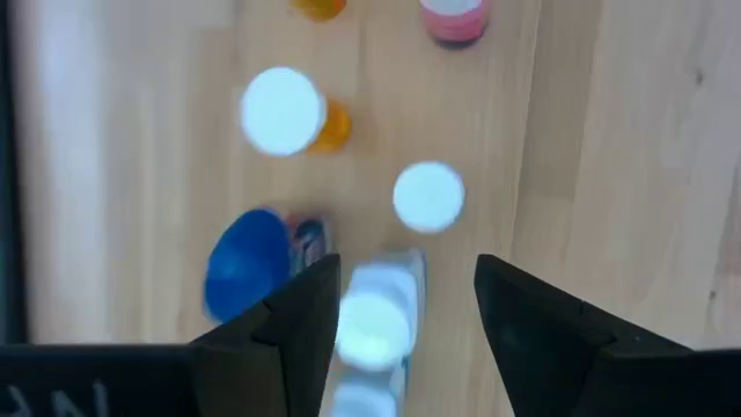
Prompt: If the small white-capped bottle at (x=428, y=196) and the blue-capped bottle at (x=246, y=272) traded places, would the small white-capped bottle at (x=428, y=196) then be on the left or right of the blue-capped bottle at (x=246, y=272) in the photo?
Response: left

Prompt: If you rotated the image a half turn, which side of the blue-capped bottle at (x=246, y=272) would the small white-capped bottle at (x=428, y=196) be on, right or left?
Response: left

